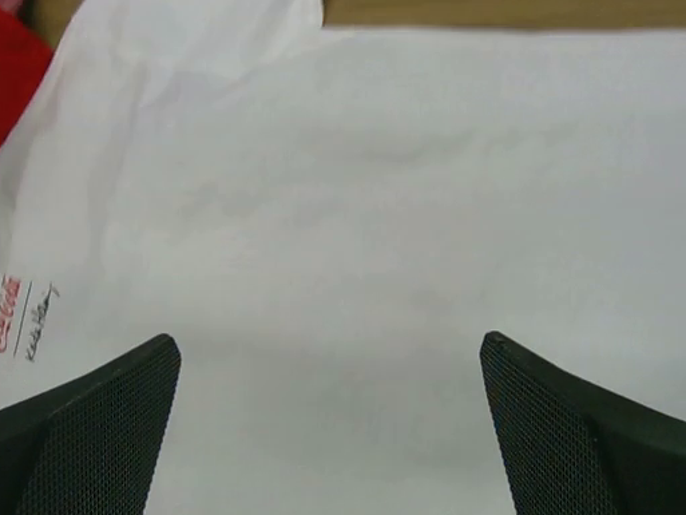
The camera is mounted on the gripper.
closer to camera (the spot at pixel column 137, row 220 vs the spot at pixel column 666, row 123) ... The spot at pixel column 666, row 123.
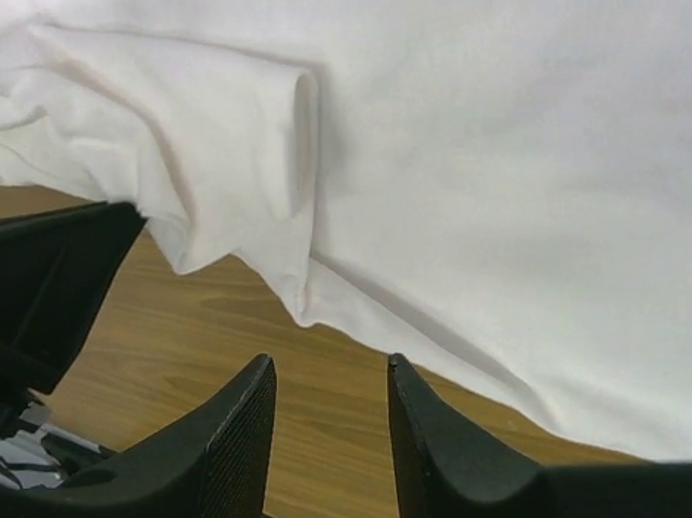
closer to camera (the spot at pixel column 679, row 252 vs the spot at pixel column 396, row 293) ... The spot at pixel column 679, row 252.
